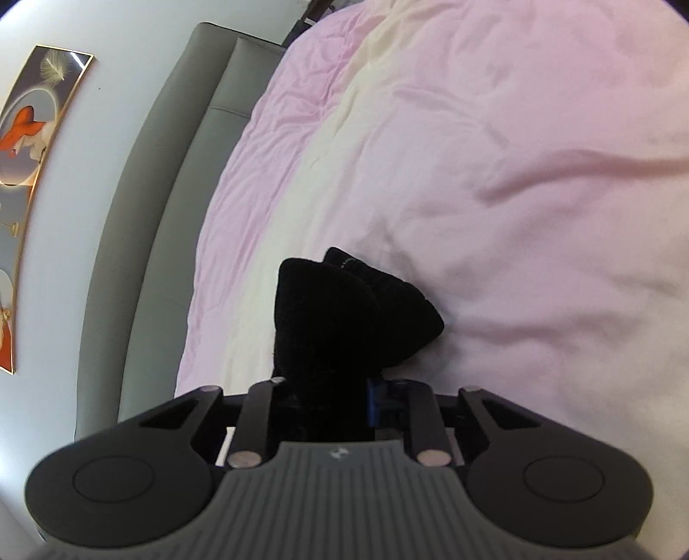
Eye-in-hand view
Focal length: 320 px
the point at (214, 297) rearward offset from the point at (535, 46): 502 mm.
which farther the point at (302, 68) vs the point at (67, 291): The point at (67, 291).
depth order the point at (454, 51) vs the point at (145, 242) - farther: The point at (145, 242).
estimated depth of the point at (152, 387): 1018 mm.
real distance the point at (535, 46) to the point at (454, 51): 84 mm.
